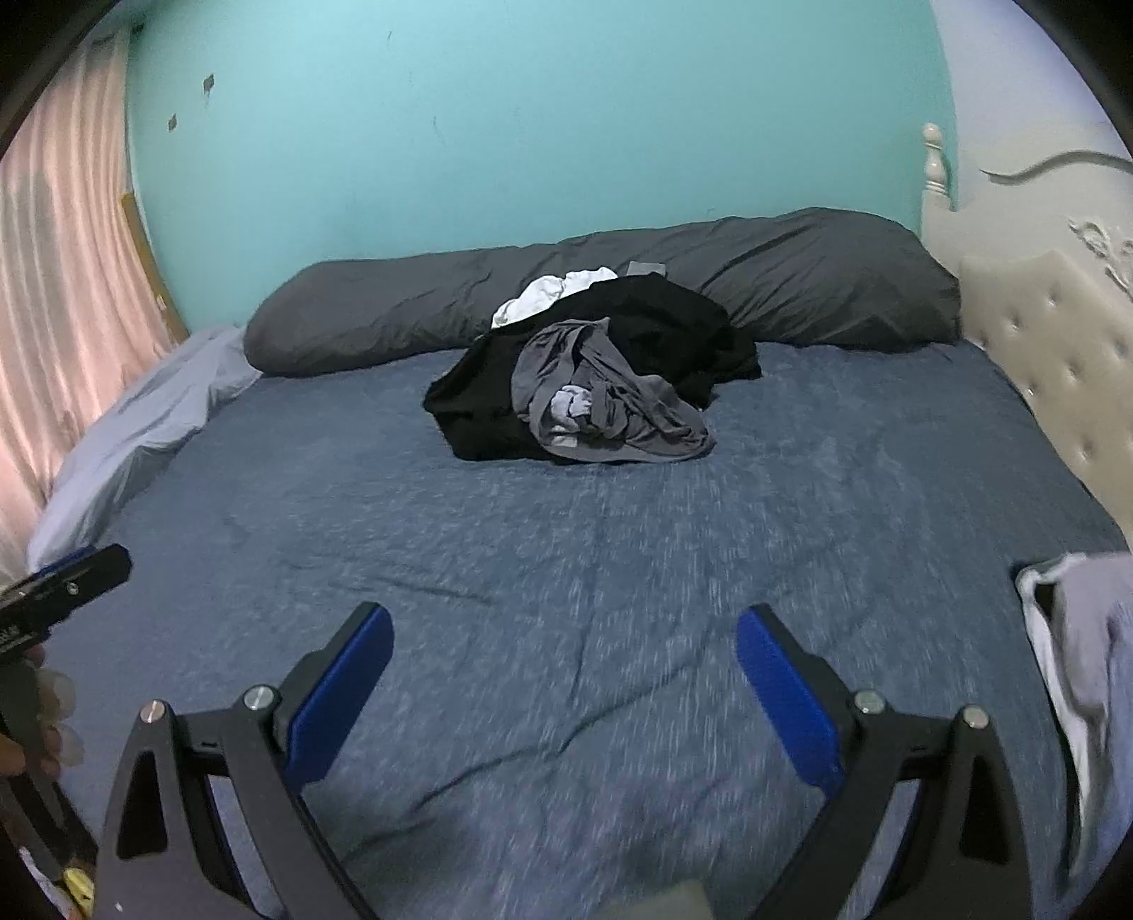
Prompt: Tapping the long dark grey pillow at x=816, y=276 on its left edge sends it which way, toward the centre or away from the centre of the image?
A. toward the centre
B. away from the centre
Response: B.

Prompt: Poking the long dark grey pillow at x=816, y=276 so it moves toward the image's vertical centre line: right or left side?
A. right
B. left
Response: A.

